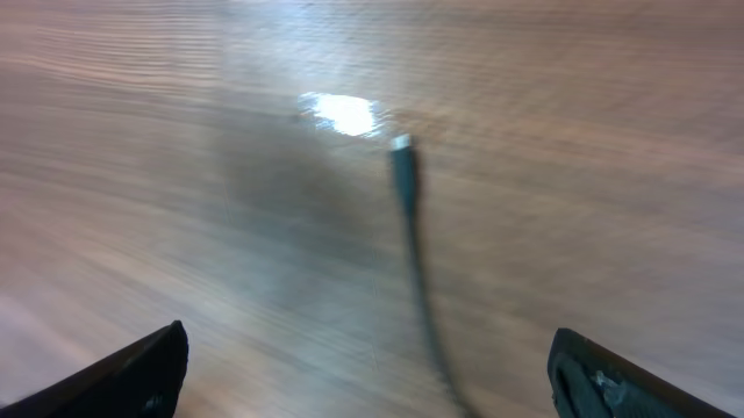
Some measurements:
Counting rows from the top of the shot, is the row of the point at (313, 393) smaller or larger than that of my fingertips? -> The row number is larger for the point at (313, 393).
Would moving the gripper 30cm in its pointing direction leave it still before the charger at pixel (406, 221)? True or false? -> false
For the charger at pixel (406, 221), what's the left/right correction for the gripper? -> Something like 19mm right.
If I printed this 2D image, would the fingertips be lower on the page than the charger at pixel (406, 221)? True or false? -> True.
